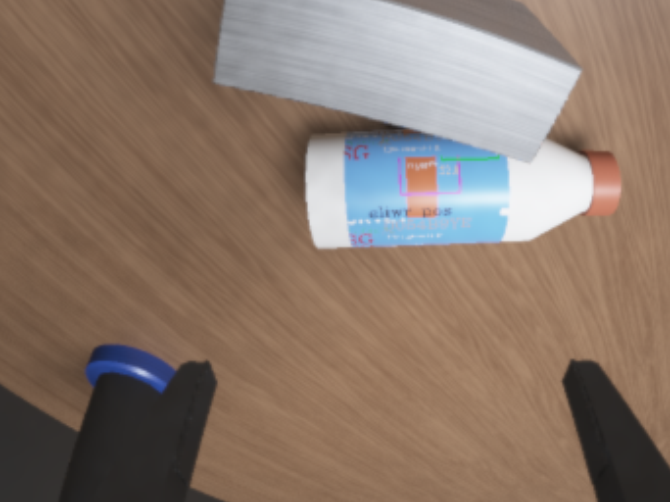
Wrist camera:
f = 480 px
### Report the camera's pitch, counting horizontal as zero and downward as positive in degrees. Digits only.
45

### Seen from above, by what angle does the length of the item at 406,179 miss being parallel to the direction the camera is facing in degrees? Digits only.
79

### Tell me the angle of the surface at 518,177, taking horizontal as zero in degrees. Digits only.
43

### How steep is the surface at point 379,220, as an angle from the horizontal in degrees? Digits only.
6

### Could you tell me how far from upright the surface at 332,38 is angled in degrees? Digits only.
90

